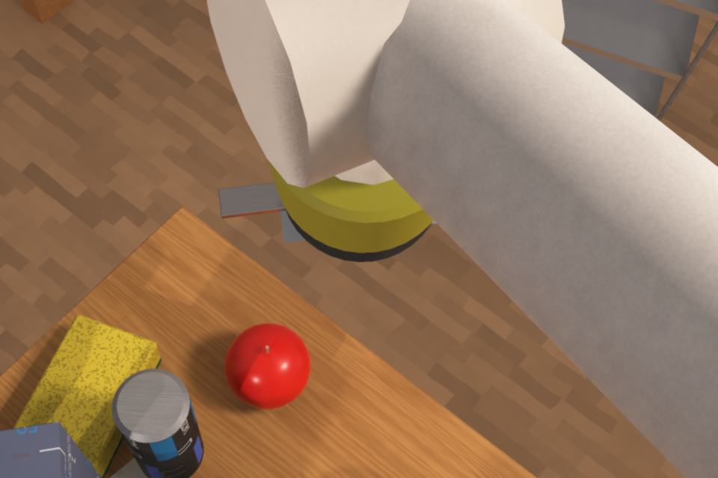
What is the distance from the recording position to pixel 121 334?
73.0 centimetres

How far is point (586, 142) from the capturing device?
0.536ft

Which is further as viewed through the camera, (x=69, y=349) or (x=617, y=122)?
(x=69, y=349)

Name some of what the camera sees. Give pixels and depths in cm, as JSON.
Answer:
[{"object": "sponge", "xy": [89, 386], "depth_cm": 70.8}]

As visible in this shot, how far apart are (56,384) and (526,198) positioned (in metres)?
0.62

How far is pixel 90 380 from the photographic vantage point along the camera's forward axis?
2.329ft

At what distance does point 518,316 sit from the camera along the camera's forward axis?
5.533 feet

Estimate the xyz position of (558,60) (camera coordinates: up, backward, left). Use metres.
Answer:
(0.036, -0.177, -0.040)

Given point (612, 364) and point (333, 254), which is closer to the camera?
point (612, 364)

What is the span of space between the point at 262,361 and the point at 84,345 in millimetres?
151

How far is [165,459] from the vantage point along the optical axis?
0.64 meters

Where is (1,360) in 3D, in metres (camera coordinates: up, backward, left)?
(-0.216, -1.567, 0.634)

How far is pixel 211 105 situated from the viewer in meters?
1.86

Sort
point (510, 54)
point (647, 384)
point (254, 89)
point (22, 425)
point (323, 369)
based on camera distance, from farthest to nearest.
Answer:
point (323, 369) > point (22, 425) > point (254, 89) > point (510, 54) > point (647, 384)

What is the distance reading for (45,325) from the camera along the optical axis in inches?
63.17

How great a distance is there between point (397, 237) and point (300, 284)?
1.37m

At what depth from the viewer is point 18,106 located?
1824mm

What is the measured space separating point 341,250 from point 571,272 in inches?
7.58
